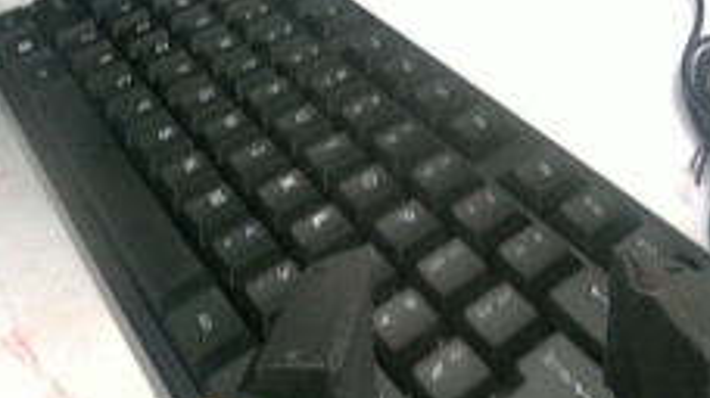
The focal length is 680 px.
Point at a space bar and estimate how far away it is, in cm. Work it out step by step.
Position in the image: (169, 275)
Edge pixels: (92, 211), (139, 180)
Span in the image = sqrt((139 - 92)**2 + (211 - 180)**2) = 56 px
Physical span ~ 1.6 cm
Distance from the camera = focal length * physical span / span in the image = 680 * 1.6 / 56 = 19.4 cm
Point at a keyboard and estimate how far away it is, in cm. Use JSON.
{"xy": [256, 135], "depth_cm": 21.2}
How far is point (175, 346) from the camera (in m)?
0.168
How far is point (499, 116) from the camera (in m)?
0.208
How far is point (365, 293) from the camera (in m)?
0.092
